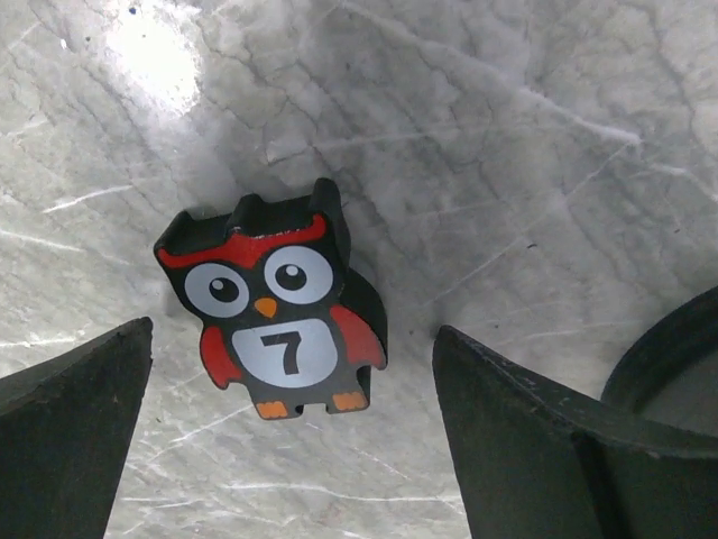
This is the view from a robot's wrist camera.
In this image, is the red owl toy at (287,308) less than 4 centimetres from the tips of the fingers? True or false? true
